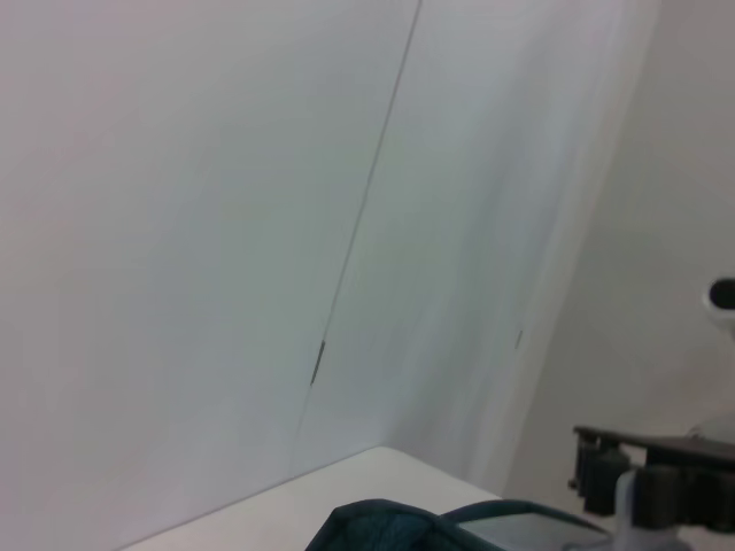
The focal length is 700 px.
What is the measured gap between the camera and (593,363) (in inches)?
59.58

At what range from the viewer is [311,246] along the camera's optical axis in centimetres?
57.0

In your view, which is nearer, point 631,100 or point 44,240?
point 44,240

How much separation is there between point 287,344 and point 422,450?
1.550ft

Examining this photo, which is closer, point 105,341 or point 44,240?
point 44,240

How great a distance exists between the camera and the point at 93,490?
1.450 feet

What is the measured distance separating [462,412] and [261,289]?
66.1cm

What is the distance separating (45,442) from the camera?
1.294 feet

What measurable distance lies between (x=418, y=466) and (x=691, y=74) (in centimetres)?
108.6

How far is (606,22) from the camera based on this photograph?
112.8 centimetres

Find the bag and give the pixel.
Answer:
(379, 532)

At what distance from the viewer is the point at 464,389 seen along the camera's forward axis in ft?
3.535

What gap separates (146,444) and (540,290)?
96.6 cm

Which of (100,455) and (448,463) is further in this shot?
(448,463)

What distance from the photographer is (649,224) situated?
1479 millimetres

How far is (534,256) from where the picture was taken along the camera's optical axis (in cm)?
119.1

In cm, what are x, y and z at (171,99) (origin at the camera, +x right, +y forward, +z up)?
(-10.5, 39.4, 10.1)

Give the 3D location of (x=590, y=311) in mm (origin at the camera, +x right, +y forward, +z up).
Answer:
(500, 1524, -72)
